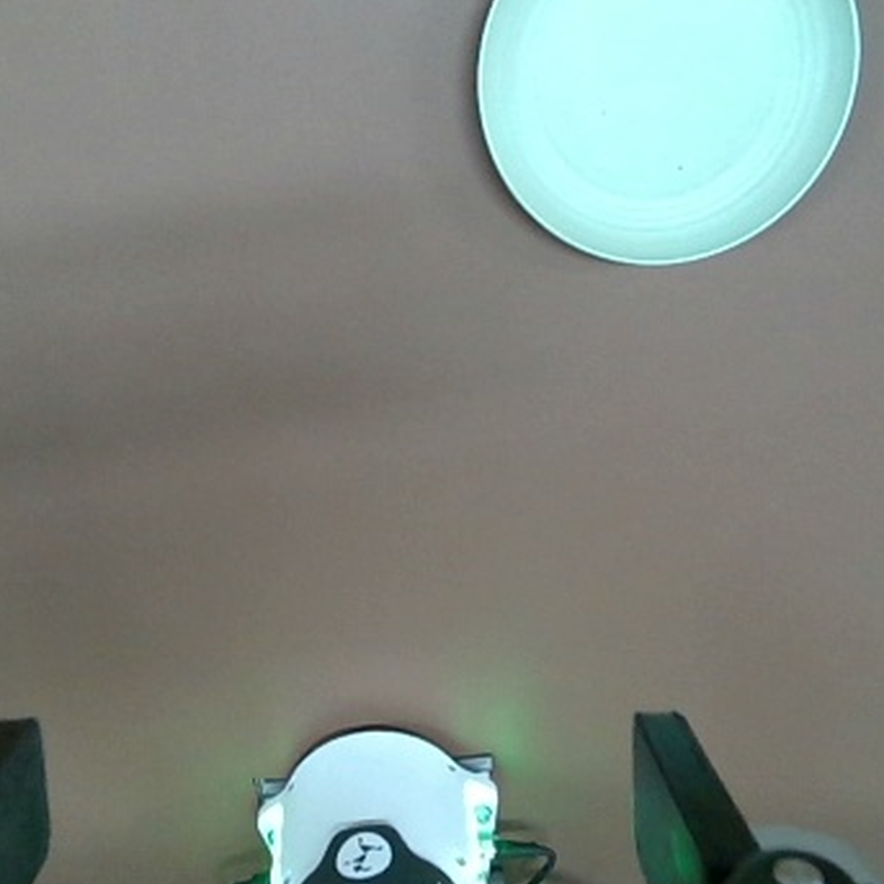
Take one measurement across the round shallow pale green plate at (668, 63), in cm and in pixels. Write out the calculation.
Actual size ≈ 22.2 cm
Opposite edges: (478, 67), (859, 67)
Apparent size = 859 − 478 = 381 px
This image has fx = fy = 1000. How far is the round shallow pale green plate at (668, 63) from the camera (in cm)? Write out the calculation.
Distance from the camera = focal length × actual size ÷ apparent size = 1000 × 22.2 ÷ 381 = 58.3 cm
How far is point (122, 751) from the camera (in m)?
0.762
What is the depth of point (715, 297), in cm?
64.4
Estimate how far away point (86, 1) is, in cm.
57.8
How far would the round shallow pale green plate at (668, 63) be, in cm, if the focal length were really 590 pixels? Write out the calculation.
Distance from the camera = focal length × actual size ÷ apparent size = 590 × 22.2 ÷ 381 = 34.4 cm
